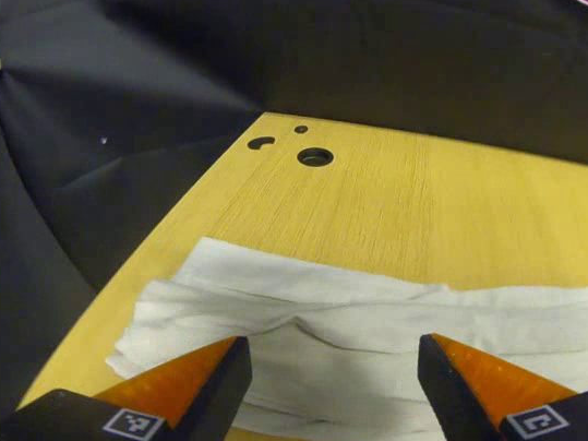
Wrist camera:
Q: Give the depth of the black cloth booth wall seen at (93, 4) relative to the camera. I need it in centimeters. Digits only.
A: 39.9
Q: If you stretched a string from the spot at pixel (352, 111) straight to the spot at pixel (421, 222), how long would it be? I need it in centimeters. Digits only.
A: 26.7
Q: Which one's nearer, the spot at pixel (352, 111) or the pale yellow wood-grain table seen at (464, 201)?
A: pale yellow wood-grain table seen at (464, 201)
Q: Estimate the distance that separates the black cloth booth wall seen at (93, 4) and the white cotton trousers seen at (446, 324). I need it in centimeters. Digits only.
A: 68.0
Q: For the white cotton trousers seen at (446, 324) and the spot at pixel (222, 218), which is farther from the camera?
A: spot at pixel (222, 218)
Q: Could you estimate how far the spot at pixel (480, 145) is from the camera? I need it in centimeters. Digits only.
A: 50.0
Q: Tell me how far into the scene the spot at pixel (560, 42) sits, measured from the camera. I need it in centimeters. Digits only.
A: 29.0
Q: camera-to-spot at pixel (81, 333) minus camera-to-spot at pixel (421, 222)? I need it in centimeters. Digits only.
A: -9.7
